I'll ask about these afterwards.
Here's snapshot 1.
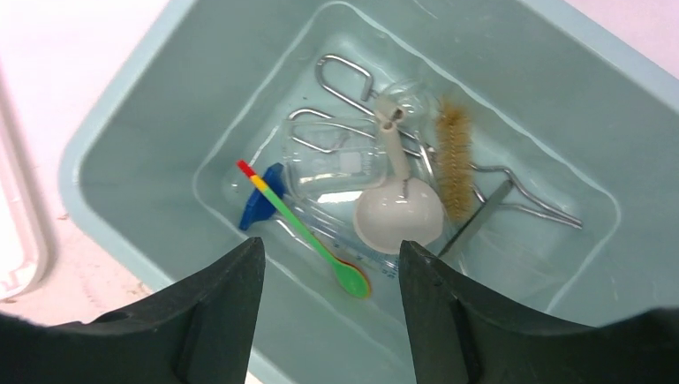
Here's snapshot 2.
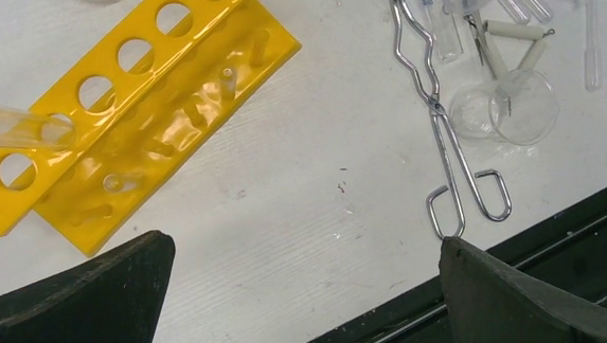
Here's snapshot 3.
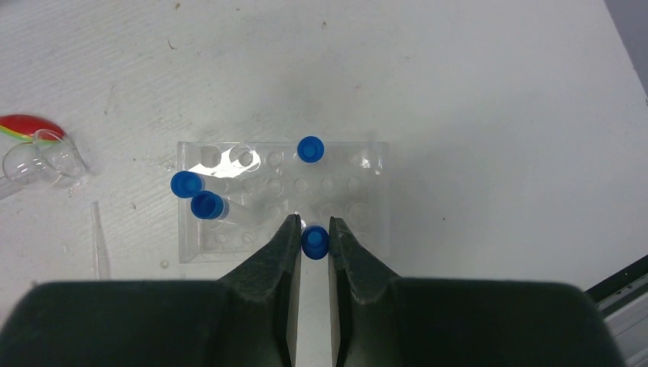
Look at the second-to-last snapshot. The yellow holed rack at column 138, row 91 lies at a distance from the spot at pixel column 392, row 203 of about 8.8 in.
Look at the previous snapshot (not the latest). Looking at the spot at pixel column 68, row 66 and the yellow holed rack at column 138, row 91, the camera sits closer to the yellow holed rack at column 138, row 91.
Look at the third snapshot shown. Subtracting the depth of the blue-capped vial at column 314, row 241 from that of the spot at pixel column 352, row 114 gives 4.6 in.
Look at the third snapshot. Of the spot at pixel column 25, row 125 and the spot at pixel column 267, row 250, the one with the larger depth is the spot at pixel column 25, row 125.
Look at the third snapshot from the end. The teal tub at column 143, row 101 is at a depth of 7.4 in.
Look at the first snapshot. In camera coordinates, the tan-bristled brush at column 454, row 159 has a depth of 11.5 in.
